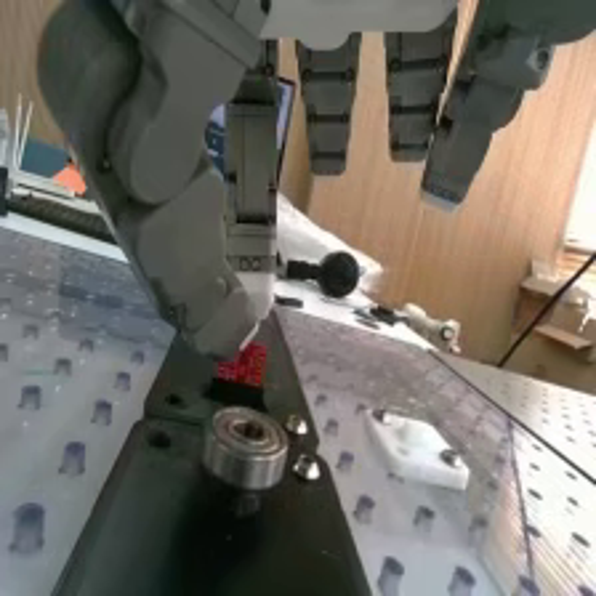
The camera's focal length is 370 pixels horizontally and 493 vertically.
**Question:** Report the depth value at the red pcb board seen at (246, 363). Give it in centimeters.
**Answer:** It's roughly 15.5 centimeters from the lens.

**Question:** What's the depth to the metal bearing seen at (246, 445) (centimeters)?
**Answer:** It's roughly 9.7 centimeters from the lens.

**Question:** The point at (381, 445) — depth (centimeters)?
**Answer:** The point at (381, 445) sits about 16.8 centimeters away.

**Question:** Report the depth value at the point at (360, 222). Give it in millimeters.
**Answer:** It's 2673 millimeters away.

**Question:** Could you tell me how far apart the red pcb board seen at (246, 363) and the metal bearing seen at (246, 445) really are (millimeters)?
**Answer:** Looks like 59 millimeters.

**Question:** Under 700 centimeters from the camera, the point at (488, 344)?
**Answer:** yes

